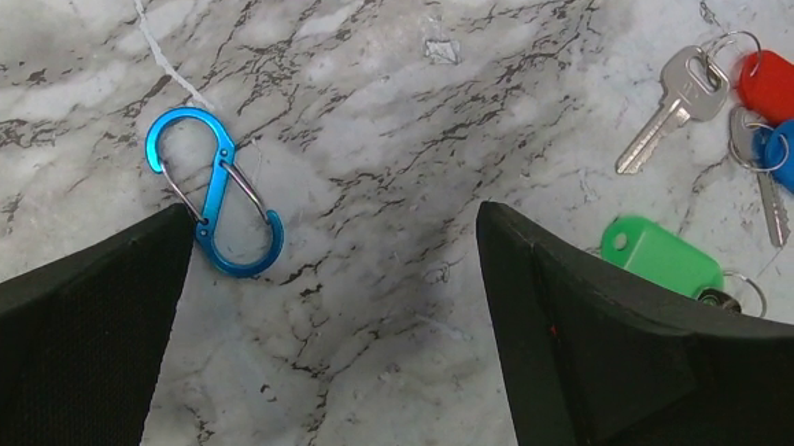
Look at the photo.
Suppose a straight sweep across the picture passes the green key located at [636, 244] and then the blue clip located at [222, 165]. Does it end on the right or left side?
Left
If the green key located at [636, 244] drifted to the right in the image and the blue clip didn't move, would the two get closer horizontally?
No
